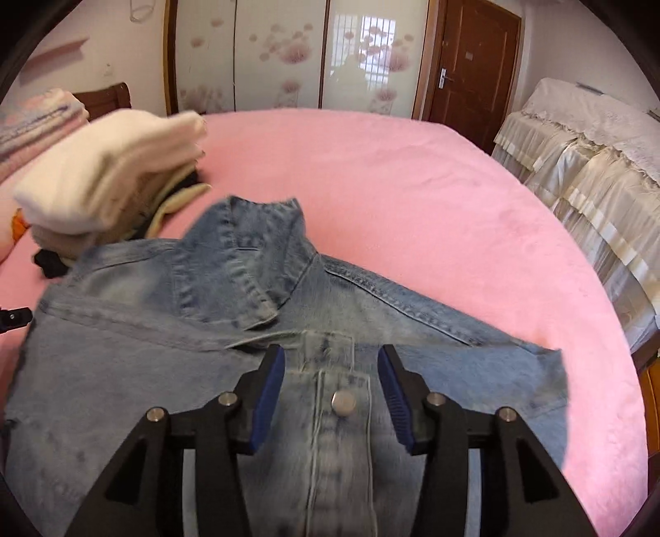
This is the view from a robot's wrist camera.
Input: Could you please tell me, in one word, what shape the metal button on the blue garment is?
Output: Round
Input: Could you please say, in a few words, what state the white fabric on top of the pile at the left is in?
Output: Folded and stacked
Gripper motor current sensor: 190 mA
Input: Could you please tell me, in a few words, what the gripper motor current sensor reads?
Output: It reads 190 mA.
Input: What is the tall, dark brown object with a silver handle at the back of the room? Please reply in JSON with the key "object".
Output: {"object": "door"}
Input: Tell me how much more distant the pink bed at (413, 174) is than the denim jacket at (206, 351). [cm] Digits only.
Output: 27.2
